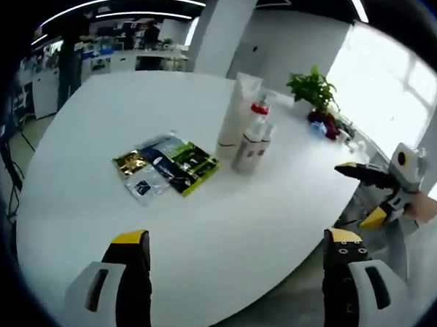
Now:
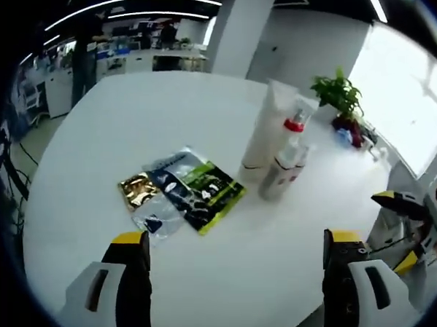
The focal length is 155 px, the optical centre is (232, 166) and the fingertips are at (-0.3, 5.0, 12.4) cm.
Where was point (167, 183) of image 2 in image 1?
[155, 158]
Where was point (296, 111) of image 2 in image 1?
[261, 98]
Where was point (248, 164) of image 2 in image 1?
[222, 142]
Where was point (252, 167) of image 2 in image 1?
[226, 144]
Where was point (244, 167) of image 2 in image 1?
[219, 145]
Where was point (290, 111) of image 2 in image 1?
[256, 98]
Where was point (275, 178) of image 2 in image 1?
[244, 151]
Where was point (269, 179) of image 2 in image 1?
[240, 152]
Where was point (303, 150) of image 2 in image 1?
[268, 126]
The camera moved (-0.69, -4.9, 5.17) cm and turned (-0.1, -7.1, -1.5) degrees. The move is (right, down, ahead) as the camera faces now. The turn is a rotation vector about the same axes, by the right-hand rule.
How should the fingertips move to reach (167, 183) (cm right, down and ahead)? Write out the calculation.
Match in image 1: (155, 158)
Lens distortion: too large to triangulate
Depth ~ 24.0 cm
Right of the camera ~ -10.7 cm
Down from the camera ~ 2.9 cm
Offset = (right, down, depth) - fingertips = (-10.7, 2.9, 24.0) - (-0.3, 5.0, 12.4) = (-10.4, -2.1, 11.6) cm
Between the fingers? no
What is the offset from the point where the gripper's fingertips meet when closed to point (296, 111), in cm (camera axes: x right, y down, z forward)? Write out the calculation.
Match in image 1: (261, 98)
Lens distortion: too large to triangulate
Depth ~ 22.6 cm
Right of the camera ~ 10.5 cm
Down from the camera ~ -8.9 cm
Offset = (right, down, depth) - fingertips = (10.5, -8.9, 22.6) - (-0.3, 5.0, 12.4) = (10.8, -13.9, 10.2) cm
Between the fingers? no
